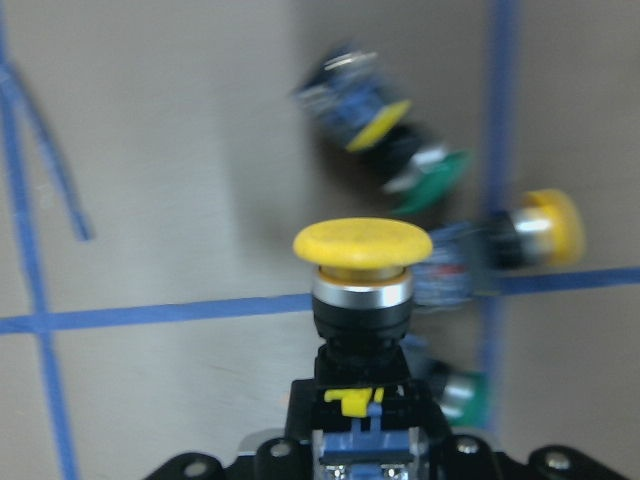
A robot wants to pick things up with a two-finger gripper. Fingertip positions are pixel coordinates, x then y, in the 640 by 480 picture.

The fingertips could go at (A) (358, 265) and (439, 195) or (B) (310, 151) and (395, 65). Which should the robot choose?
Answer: B

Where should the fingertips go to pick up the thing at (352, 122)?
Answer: [[336, 172], [417, 93]]

